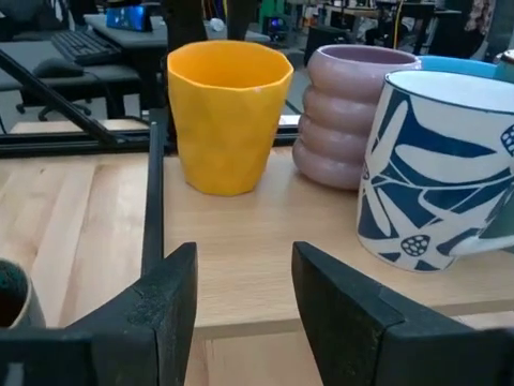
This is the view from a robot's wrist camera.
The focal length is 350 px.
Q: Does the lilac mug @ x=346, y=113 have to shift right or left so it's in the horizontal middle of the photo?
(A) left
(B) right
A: A
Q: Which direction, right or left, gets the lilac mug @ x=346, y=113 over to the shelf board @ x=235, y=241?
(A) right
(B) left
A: B
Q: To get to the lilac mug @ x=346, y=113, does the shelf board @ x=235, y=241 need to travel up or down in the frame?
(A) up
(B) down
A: A
